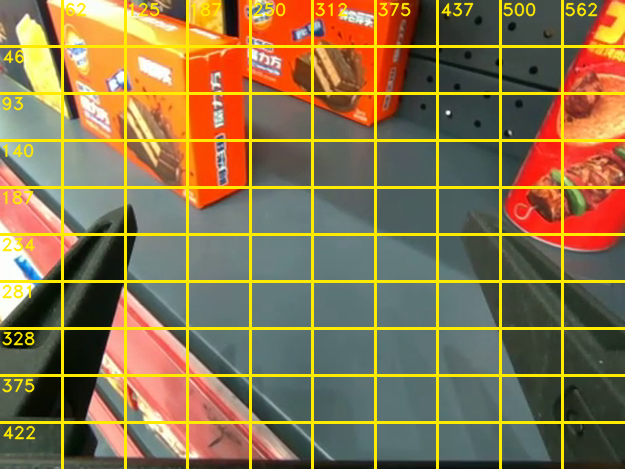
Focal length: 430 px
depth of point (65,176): 0.296 m
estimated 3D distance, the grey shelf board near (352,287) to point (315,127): 0.188 m
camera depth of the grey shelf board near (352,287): 0.250 m
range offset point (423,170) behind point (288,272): 0.099 m
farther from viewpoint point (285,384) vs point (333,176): Point (333,176)
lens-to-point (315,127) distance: 0.387 m
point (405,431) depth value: 0.191 m
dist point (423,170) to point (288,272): 0.160 m
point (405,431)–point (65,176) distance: 0.275 m
